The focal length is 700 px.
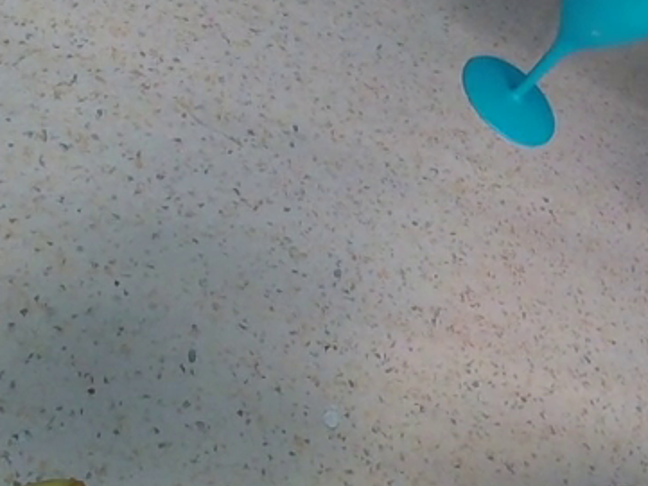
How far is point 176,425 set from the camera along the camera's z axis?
0.261 metres

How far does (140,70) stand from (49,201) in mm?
89

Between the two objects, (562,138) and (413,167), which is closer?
(413,167)

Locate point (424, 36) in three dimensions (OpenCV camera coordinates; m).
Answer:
(0.066, -0.135, 0.461)

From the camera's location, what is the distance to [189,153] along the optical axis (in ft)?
1.074

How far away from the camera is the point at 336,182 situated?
36.0cm

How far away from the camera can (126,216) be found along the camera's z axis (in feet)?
0.970

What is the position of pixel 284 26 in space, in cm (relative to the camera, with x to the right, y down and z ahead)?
(-2.2, -12.4, 40.3)

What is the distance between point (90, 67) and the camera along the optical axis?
12.85 inches

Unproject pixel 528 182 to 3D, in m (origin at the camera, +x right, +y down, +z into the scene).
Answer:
(0.127, -0.038, 0.434)

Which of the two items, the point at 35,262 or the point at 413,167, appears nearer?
the point at 35,262

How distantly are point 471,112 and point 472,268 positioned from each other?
119mm

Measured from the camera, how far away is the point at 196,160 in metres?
0.327

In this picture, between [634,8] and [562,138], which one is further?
[562,138]

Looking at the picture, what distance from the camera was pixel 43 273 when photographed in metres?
0.267

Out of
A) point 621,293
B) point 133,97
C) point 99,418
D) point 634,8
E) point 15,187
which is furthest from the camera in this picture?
point 621,293

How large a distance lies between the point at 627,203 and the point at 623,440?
0.180 m

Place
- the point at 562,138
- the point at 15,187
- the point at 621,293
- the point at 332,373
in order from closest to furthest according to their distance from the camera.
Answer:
the point at 15,187
the point at 332,373
the point at 621,293
the point at 562,138

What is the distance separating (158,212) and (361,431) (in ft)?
0.420

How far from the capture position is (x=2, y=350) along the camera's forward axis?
0.247 meters

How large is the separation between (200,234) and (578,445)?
0.214 m

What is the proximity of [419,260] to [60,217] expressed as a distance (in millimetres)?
174

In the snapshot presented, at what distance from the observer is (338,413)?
294 mm
